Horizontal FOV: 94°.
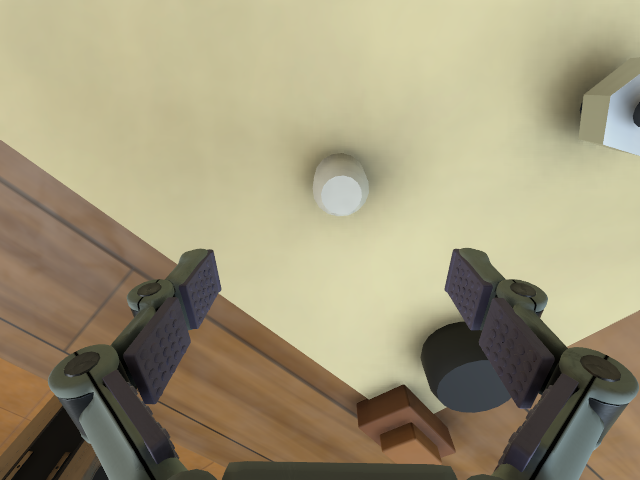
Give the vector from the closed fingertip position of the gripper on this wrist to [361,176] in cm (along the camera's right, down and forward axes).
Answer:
(1.7, -4.8, 2.2)

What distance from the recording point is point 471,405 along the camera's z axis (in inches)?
9.17

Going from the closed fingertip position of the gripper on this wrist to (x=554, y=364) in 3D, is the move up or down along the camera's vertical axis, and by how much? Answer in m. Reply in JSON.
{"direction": "down", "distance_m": 0.022}

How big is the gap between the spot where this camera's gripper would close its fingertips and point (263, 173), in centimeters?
8.5

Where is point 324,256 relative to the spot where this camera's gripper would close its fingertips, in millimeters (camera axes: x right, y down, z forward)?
(-2, -1, 77)

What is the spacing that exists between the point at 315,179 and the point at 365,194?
29mm

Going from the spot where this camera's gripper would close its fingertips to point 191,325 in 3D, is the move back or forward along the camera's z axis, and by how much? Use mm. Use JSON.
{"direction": "back", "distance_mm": 20}

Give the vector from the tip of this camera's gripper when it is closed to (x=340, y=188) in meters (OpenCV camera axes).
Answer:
(0.005, -0.041, 0.020)

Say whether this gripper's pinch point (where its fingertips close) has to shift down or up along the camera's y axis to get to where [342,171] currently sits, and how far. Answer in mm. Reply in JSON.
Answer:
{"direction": "up", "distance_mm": 49}

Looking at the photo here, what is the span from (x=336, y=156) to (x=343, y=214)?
35mm

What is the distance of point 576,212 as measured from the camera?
0.644 feet

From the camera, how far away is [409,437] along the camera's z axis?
26.0 centimetres

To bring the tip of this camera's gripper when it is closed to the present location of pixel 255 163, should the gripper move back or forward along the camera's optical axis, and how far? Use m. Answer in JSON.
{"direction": "forward", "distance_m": 0.047}

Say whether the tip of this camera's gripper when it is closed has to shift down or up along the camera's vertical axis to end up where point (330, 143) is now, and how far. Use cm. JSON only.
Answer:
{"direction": "up", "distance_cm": 7.1}

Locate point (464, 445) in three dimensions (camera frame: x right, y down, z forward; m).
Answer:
(0.159, 0.225, 0.328)

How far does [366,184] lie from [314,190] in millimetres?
29

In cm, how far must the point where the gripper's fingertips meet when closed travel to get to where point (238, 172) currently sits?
9.4

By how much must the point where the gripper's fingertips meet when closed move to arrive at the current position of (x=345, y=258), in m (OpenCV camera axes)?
(0.013, 0.000, 0.077)

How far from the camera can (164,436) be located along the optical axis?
0.207 ft

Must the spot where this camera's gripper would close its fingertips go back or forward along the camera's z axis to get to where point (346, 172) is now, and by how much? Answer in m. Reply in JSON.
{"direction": "forward", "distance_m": 0.018}
